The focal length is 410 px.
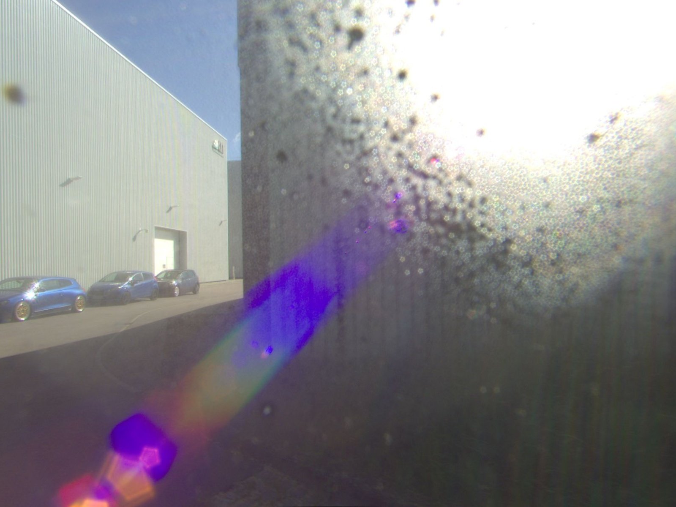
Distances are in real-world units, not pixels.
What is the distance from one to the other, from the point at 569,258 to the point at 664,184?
1.29 meters

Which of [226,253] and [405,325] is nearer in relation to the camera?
[405,325]

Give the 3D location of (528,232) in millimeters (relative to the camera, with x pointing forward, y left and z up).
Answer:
(5019, -2272, 242)

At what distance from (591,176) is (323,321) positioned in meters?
3.54

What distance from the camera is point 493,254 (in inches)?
199

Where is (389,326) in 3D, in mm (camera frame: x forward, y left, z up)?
(5078, -628, -859)

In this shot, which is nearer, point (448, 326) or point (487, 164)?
point (448, 326)

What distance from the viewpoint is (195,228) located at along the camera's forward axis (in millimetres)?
35947

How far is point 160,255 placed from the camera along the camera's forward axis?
103 ft

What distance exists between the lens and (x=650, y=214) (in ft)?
16.0

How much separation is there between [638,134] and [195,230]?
114ft

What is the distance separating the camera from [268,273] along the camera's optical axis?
17.2ft

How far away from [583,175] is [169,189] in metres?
31.2

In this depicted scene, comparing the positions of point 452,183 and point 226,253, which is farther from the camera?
point 226,253

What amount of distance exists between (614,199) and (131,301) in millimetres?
20059

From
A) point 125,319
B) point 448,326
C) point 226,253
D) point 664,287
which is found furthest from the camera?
point 226,253

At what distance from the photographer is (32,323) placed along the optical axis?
39.8 feet

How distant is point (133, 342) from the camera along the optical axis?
29.4 feet

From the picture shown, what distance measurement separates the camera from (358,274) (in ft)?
17.0

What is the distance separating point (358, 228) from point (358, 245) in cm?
21

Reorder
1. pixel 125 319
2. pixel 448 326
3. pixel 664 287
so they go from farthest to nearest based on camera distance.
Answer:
pixel 125 319
pixel 664 287
pixel 448 326

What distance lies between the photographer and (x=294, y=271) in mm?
5270

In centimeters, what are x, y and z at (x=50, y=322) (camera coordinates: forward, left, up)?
(1246, 879, -202)
